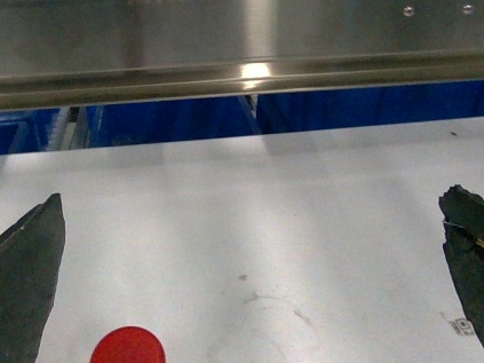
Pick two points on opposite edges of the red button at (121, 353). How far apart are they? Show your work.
Real size ~ 3.6 cm
Edge pixels: (92, 353), (165, 353)
Size in the image = 165 - 92 = 73 px
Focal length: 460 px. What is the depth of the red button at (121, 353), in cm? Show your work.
Distance = focal length * real size / size in the image = 460 * 3.6 / 73 = 22.7 cm
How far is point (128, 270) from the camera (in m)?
0.356
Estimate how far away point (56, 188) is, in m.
0.429
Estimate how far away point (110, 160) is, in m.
0.460
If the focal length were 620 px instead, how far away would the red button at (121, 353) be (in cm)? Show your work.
Distance = focal length * real size / size in the image = 620 * 3.6 / 73 = 30.6 cm
